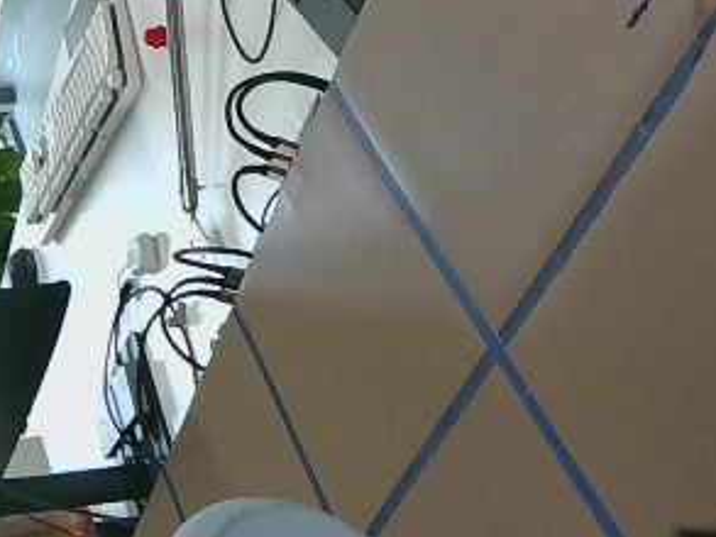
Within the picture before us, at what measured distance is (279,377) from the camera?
894 millimetres

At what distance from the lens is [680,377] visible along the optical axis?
56.1 cm

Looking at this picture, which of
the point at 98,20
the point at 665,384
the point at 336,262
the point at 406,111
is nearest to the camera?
the point at 665,384

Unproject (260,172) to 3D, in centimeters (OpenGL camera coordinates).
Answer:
(-8.2, 8.1, -95.4)

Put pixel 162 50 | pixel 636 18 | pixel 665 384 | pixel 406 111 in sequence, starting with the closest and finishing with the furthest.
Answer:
pixel 636 18
pixel 665 384
pixel 406 111
pixel 162 50

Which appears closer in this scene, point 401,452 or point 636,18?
point 636,18

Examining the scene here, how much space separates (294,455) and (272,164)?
0.239m

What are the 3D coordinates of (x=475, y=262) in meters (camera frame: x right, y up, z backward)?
(0.068, 0.004, -0.681)

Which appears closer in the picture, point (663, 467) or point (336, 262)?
point (663, 467)

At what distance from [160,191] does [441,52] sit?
626 mm

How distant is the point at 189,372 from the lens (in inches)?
46.79

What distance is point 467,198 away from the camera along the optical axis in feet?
2.230

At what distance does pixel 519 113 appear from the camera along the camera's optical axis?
0.636 m

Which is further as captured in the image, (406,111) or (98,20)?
(98,20)

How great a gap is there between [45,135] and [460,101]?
0.977m

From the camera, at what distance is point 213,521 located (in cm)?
21.6

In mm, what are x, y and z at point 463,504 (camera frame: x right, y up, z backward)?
(61, -140, -711)

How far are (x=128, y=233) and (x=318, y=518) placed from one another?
3.801ft

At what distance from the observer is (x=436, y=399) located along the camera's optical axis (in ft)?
2.380

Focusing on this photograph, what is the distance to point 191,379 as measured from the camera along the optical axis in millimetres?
1182

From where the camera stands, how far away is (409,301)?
29.10 inches

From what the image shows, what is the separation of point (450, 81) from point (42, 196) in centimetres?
99.4

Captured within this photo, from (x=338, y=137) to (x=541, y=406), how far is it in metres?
0.249
